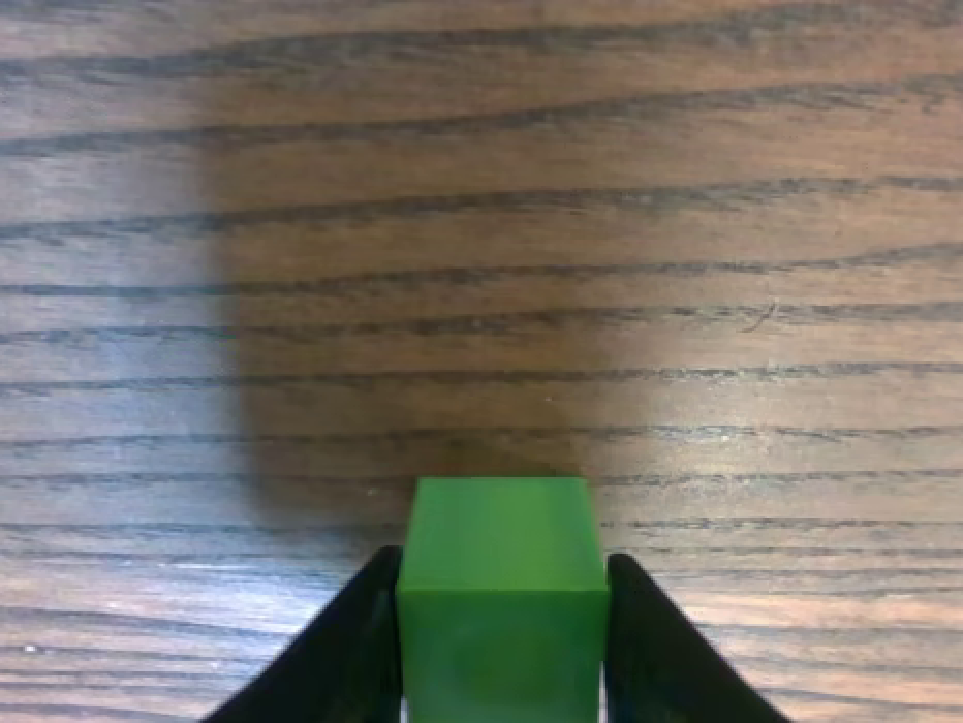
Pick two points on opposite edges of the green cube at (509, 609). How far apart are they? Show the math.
Physical size ≈ 2.5 cm
Edge pixels: (397, 609), (606, 609)
Size in pixels = 606 − 397 = 209 px
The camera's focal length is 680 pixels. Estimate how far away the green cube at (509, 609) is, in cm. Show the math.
Distance = focal length × physical size / size in pixels = 680 × 2.5 / 209 = 8.1 cm
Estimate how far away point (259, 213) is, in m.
0.09
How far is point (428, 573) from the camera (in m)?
0.08
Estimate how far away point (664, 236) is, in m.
0.10
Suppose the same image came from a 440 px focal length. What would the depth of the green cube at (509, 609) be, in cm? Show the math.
Distance = focal length × physical size / size in pixels = 440 × 2.5 / 209 = 5.3 cm
